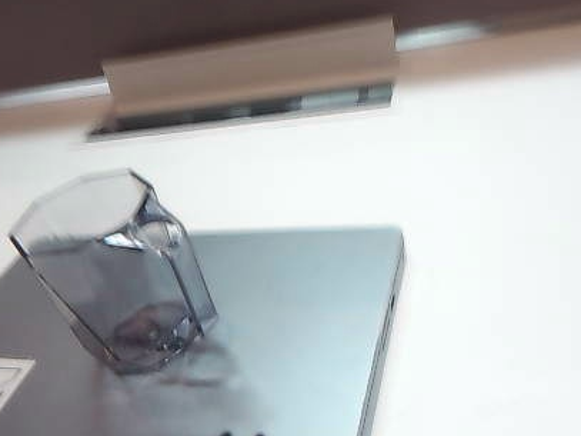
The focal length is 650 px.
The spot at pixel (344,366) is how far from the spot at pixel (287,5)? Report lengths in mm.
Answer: Around 491 millimetres, point to point.
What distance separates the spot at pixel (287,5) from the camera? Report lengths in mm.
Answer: The camera is 731 millimetres from the spot at pixel (287,5).
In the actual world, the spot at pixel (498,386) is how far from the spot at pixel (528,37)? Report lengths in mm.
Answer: About 469 millimetres, straight-line.
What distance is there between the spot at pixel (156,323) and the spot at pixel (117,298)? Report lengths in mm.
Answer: About 33 millimetres apart.
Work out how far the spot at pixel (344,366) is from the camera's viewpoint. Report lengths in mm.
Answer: Depth: 364 millimetres.
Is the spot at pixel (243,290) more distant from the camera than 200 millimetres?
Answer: yes
